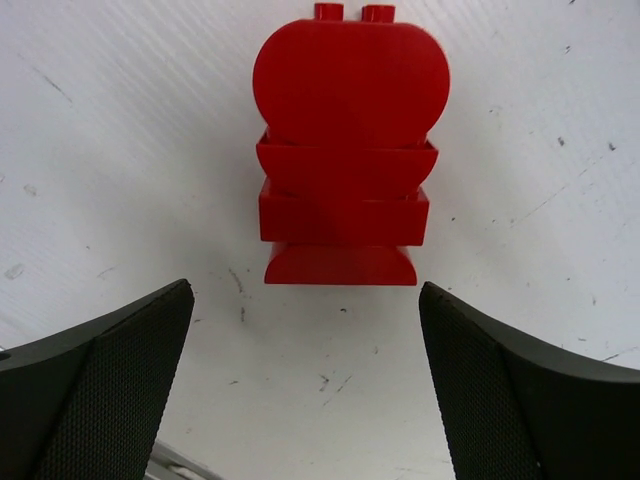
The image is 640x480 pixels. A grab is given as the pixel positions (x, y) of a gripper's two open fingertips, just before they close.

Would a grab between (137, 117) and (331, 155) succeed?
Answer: No

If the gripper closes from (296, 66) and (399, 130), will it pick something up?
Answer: No

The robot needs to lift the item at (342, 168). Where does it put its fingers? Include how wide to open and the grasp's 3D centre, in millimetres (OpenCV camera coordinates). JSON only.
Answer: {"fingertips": [[240, 153], [449, 157]], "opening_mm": 85, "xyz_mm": [10, -37, 159]}

